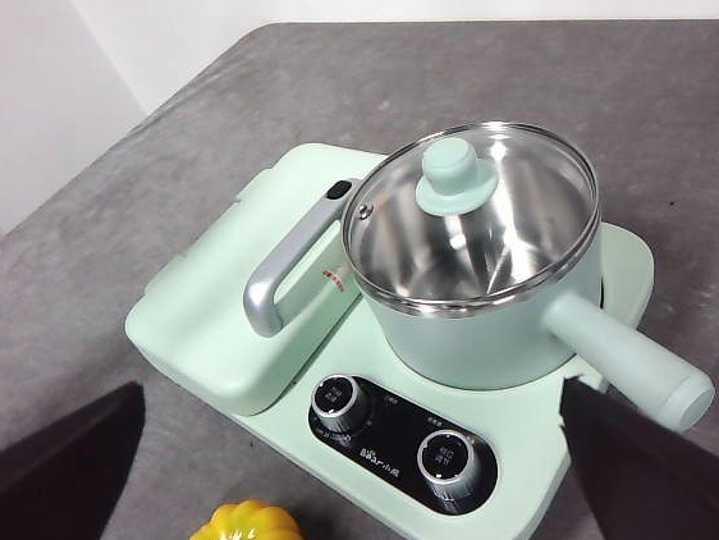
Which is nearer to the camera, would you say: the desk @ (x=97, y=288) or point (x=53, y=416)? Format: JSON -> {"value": "point (x=53, y=416)"}
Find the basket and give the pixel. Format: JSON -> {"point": null}
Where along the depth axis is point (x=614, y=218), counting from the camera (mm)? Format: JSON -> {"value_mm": 493}
